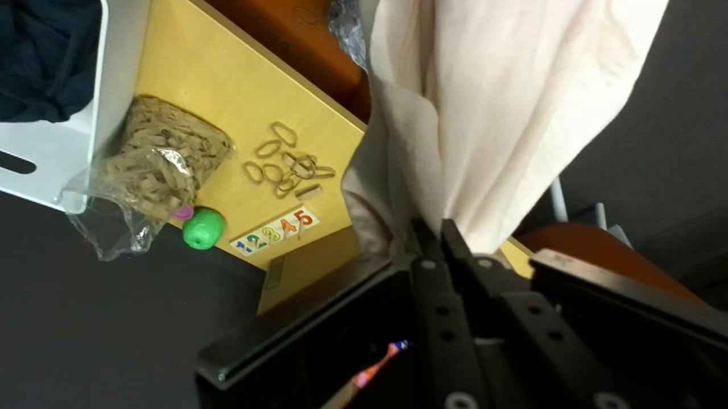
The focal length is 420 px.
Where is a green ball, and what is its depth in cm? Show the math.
Position in the image: (203, 228)
Edges: (188, 245), (219, 213)
Size in pixels = √((219 - 188)² + (245 - 213)²) = 45 px
Physical size ≈ 8.5 cm
Distance = focal length × physical size / size in pixels = 420 × 8.5 / 45 = 79.3 cm
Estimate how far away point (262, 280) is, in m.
0.968
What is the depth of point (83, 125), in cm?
71.5
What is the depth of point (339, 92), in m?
0.991
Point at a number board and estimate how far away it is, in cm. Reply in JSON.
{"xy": [275, 230], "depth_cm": 88.3}
